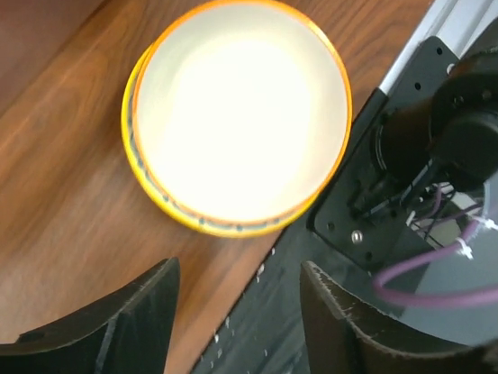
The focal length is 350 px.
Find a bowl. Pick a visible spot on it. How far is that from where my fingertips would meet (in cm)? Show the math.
Where the fingertips would meet: at (238, 269), depth ≈ 14.8 cm
Bowl: at (237, 104), depth ≈ 18.5 cm
Forward = object depth - fingertip depth = 18.5 - 14.8 = 3.7 cm
Right of the fingertips ≈ -0.3 cm
Down from the fingertips ≈ -8.0 cm
Distance = sqrt(forward^2 + right^2 + down^2) = sqrt(3.7^2 + (-0.3)^2 + (-8.0)^2) = 8.8 cm
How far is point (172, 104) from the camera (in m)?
0.175
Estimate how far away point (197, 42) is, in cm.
16.7
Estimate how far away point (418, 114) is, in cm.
23.3
